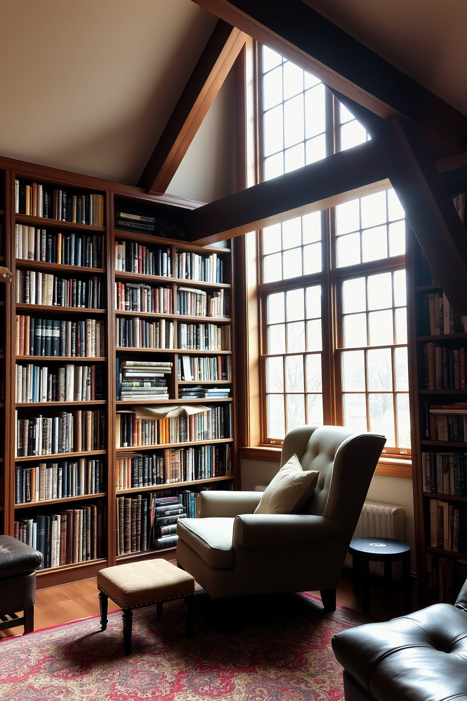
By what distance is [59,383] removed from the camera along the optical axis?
3.86m

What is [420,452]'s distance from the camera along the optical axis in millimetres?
3246

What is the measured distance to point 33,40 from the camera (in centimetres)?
352

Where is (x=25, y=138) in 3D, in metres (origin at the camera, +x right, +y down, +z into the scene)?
(-1.43, -1.46, 3.79)

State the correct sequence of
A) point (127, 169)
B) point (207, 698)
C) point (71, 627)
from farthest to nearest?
point (127, 169), point (71, 627), point (207, 698)

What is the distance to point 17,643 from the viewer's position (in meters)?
2.82

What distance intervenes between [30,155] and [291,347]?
7.96ft

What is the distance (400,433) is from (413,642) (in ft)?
6.69

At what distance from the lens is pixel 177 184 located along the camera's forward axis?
4.61 meters

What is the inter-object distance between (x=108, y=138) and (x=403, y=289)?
2418mm

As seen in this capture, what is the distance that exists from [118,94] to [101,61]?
9.7 inches

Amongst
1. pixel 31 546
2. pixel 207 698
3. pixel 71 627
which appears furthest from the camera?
pixel 31 546

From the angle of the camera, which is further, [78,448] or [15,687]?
[78,448]

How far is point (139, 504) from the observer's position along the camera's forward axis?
416 centimetres

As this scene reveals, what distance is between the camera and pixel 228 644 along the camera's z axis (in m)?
2.76

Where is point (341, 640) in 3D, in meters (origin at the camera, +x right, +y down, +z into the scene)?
(0.37, 1.00, 1.89)

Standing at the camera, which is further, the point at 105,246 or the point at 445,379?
the point at 105,246

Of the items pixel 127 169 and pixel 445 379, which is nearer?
pixel 445 379

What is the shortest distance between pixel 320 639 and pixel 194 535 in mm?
873

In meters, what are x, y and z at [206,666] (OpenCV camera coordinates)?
(-0.12, 1.46, 2.55)

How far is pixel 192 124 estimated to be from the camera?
13.4ft

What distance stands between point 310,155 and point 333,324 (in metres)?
1.40

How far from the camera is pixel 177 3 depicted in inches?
149
